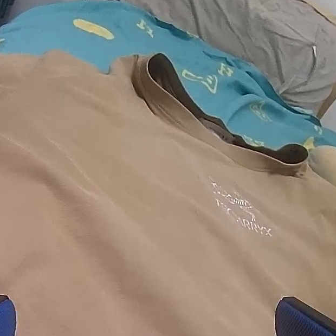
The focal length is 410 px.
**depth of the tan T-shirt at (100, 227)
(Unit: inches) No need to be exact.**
9in.

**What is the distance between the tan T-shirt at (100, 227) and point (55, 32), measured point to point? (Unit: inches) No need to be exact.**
15in.

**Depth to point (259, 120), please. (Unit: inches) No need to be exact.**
27in.

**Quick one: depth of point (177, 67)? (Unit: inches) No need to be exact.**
26in.

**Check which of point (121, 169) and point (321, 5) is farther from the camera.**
Point (321, 5).

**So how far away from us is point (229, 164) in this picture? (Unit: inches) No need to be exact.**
17in.

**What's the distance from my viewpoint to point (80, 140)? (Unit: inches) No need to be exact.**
11in.

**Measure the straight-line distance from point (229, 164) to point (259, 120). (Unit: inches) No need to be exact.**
12in.

